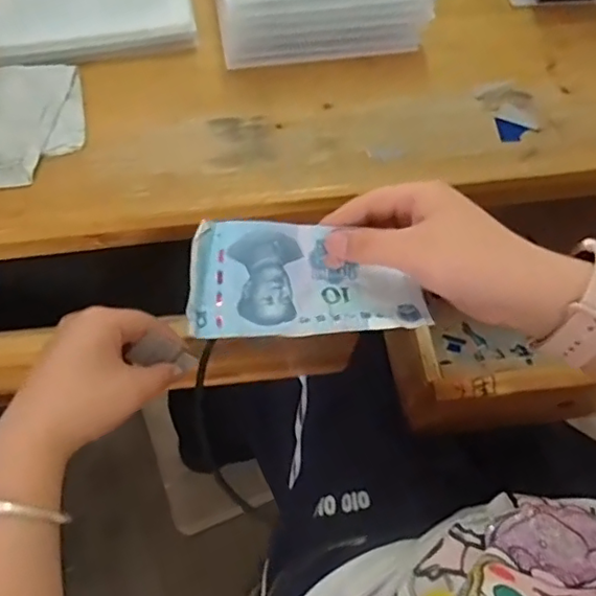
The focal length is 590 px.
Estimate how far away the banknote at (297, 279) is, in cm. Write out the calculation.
Edges: (187, 298), (422, 291)
Actual size ≈ 13.5 cm
Size in pixels = √((422 - 187)² + (298 - 291)²) = 235 px
Distance = focal length · actual size / size in pixels = 590 · 13.5 / 235 = 33.9 cm
